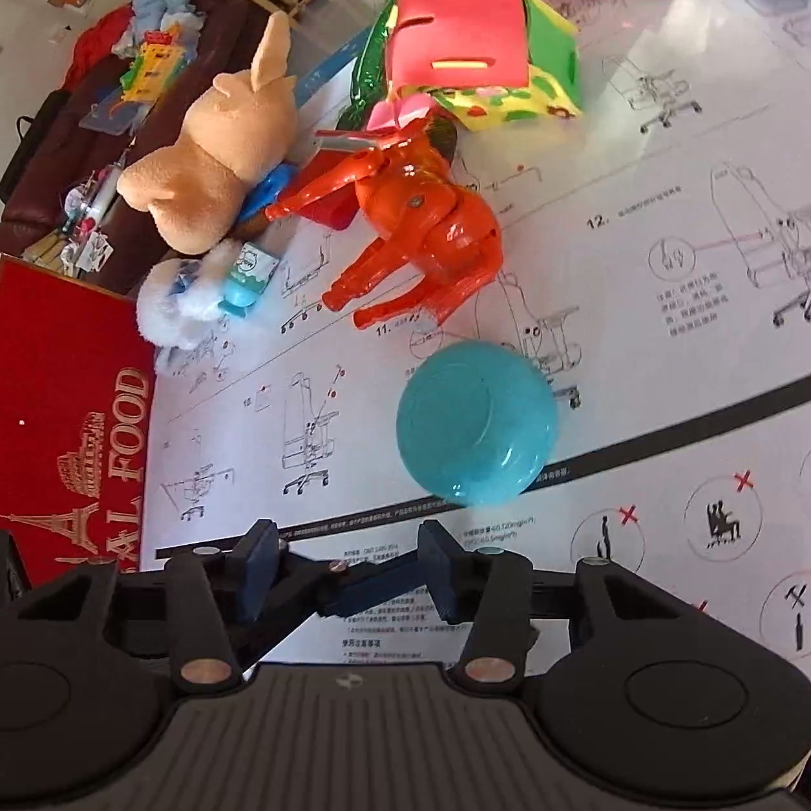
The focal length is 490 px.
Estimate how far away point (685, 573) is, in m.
0.133
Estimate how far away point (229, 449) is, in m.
0.358
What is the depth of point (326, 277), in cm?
32.5
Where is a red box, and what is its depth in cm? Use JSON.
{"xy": [46, 410], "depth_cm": 38.5}
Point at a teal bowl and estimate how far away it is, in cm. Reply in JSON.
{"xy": [475, 423], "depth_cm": 18.0}
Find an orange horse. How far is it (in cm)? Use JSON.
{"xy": [414, 236], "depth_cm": 19.4}
